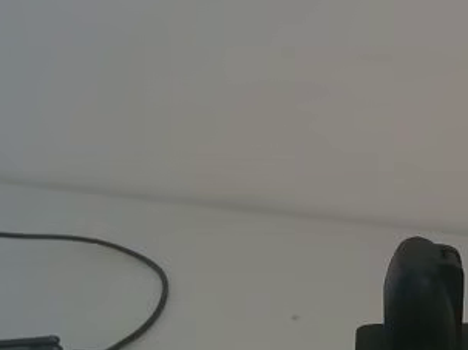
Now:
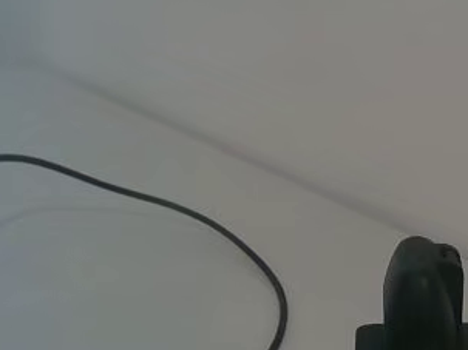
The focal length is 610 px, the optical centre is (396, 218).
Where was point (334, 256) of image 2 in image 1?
[195, 237]
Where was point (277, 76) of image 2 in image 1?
[110, 116]
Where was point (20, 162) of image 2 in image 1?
out of view
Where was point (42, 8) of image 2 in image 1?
out of view
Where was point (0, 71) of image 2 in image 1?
out of view
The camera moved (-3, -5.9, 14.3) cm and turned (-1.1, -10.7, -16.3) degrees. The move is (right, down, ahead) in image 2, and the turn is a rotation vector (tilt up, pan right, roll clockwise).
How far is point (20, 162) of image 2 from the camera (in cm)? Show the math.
In image 1: out of view, so can't triangulate
Estimated depth ≈ 47.0 cm
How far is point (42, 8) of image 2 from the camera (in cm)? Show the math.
In image 1: out of view, so can't triangulate
Estimated depth ≈ 66.1 cm
